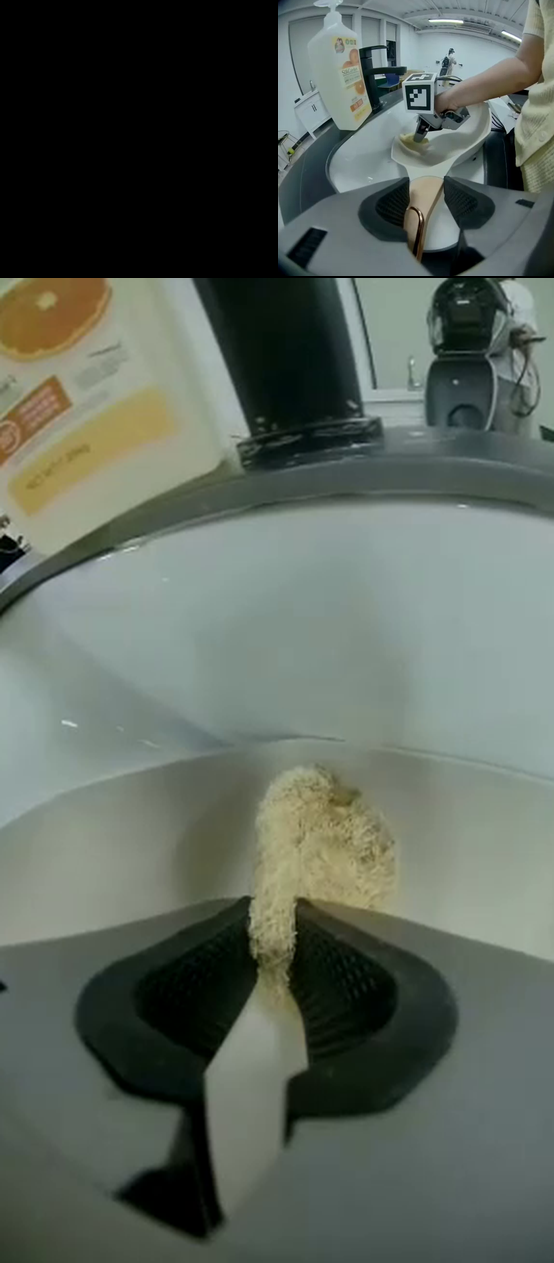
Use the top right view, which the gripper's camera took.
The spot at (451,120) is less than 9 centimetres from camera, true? No
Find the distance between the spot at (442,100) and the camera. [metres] 0.182 metres, roughly.
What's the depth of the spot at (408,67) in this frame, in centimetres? 322.8 centimetres from the camera.
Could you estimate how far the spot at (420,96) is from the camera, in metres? I'd estimate 0.155 metres.
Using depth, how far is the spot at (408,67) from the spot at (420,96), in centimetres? Around 437.7 centimetres.
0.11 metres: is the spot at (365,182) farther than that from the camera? Yes
